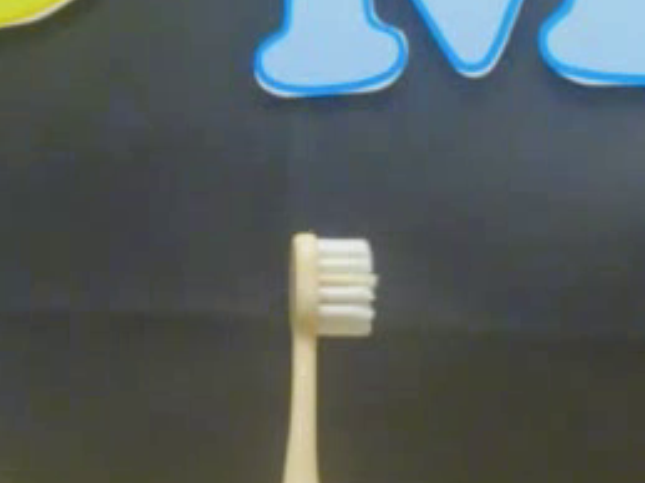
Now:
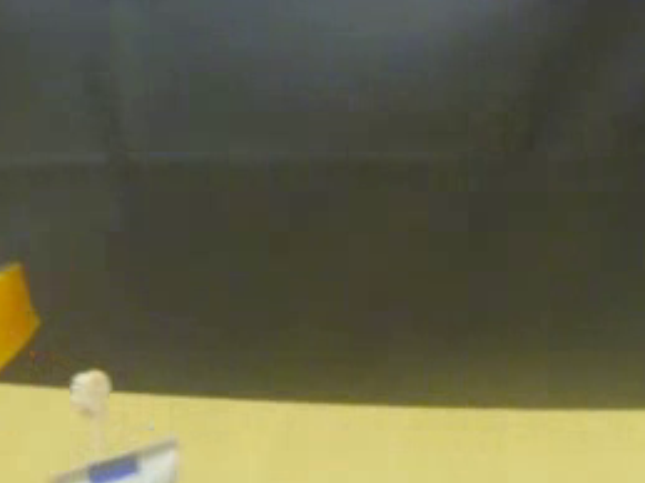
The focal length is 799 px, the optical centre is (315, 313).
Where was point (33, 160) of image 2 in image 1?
[182, 302]
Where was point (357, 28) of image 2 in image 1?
[590, 169]
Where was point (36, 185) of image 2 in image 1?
[183, 331]
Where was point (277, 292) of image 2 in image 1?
[474, 474]
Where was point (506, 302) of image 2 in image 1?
out of view
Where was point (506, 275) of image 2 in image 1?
out of view
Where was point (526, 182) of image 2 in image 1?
out of view
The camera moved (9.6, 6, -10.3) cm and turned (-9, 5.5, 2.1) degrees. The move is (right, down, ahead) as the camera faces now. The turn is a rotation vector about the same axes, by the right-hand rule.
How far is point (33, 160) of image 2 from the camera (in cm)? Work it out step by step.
Match in image 1: (182, 302)
Lens distortion: too large to triangulate
Depth ≈ 68.6 cm
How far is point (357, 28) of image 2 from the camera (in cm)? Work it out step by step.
Match in image 1: (590, 169)
Lens distortion: too large to triangulate
Depth ≈ 57.7 cm
